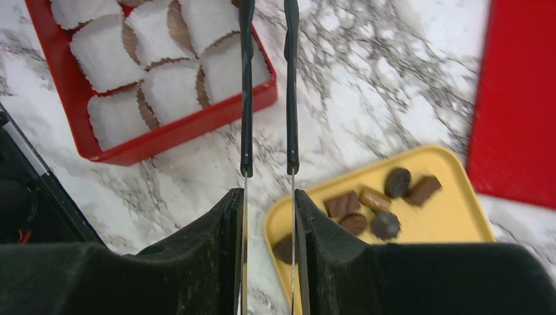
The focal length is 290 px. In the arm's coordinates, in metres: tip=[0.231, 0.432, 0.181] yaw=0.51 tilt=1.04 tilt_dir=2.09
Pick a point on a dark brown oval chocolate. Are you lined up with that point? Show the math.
Dark brown oval chocolate: at (354, 222)
Where the gripper would land, going straight down: (278, 200)
Error right in the picture ≈ 0.077 m
Error up in the picture ≈ -0.022 m
Picture right, in the arm's axes = (cos(yaw), sin(yaw)) = (cos(0.51), sin(0.51)) = (0.873, 0.488)
Picture up, in the arm's axes = (-sin(yaw), cos(yaw)) = (-0.488, 0.873)
Move = error right · picture right + error up · picture up = 0.077 · (0.873, 0.488) + (-0.022) · (-0.488, 0.873) = (0.078, 0.018) m
Goal = tip + move = (0.231, 0.432) + (0.078, 0.018) = (0.309, 0.450) m
Length of the move = √(0.078² + 0.018²) = 0.080 m
Lined up (within 0.02 m)? 0.080 ≥ 0.02, so no
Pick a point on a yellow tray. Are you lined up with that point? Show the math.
Yellow tray: at (448, 221)
Where the gripper would land, going straight down: (278, 200)
Error right in the picture ≈ 0.181 m
Error up in the picture ≈ -0.022 m
Picture right, in the arm's axes = (cos(yaw), sin(yaw)) = (cos(0.51), sin(0.51)) = (0.873, 0.488)
Picture up, in the arm's axes = (-sin(yaw), cos(yaw)) = (-0.488, 0.873)
Move = error right · picture right + error up · picture up = 0.181 · (0.873, 0.488) + (-0.022) · (-0.488, 0.873) = (0.169, 0.069) m
Goal = tip + move = (0.231, 0.432) + (0.169, 0.069) = (0.400, 0.501) m
Length of the move = √(0.169² + 0.069²) = 0.183 m
Lined up (within 0.02 m)? 0.183 ≥ 0.02, so no
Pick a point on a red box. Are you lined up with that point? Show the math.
Red box: at (176, 132)
Where the gripper would land, going straight down: (278, 200)
Error right in the picture ≈ -0.098 m
Error up in the picture ≈ 0.066 m
Picture right, in the arm's axes = (cos(yaw), sin(yaw)) = (cos(0.51), sin(0.51)) = (0.873, 0.488)
Picture up, in the arm's axes = (-sin(yaw), cos(yaw)) = (-0.488, 0.873)
Move = error right · picture right + error up · picture up = -0.098 · (0.873, 0.488) + 0.066 · (-0.488, 0.873) = (-0.118, 0.010) m
Goal = tip + move = (0.231, 0.432) + (-0.118, 0.010) = (0.113, 0.442) m
Length of the move = √((-0.118)² + 0.010²) = 0.118 m
Lined up (within 0.02 m)? 0.118 ≥ 0.02, so no
